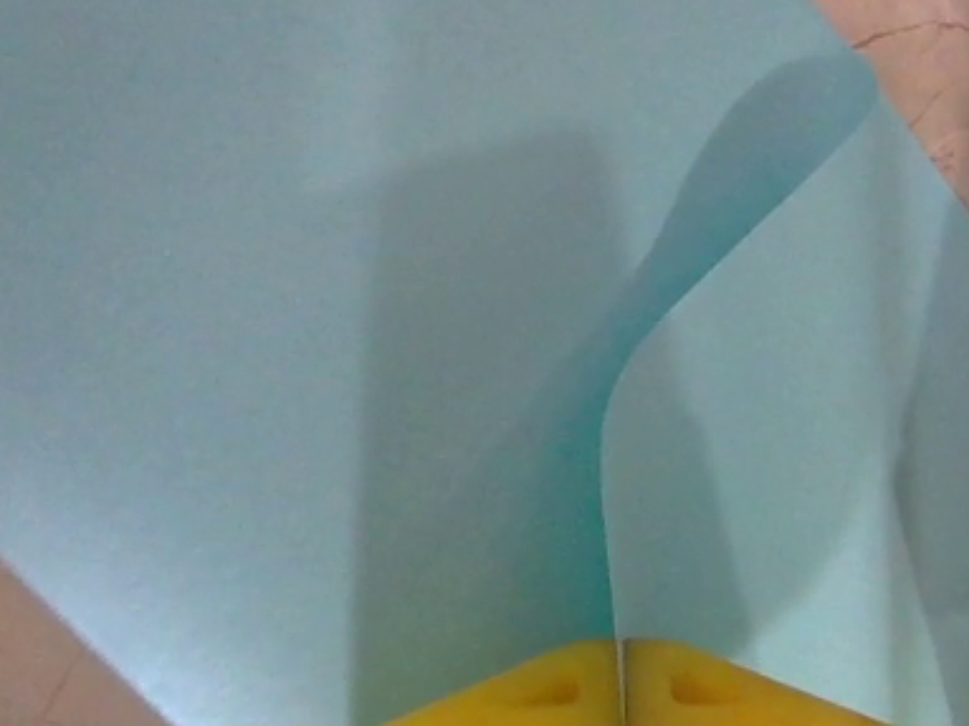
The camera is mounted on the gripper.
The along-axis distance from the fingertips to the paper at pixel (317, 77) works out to 2.6cm.
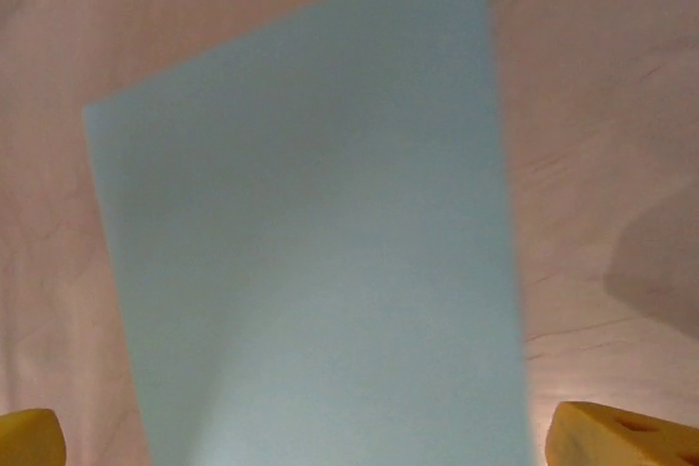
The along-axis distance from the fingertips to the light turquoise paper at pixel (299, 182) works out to 9.1cm.
